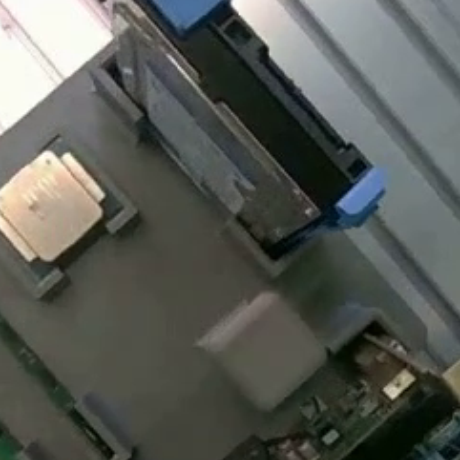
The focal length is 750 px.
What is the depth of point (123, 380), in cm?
37.0
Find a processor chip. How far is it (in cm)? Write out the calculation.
Pixel: (50, 199)
Edge pixels: (10, 240), (87, 171)
Size in the image = sqrt((87 - 10)**2 + (240 - 171)**2) = 103 px
True size ~ 4.9 cm
Distance from the camera = focal length * true size / size in the image = 750 * 4.9 / 103 = 35.7 cm
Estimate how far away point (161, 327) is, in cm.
37.1
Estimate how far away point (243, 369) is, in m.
0.236
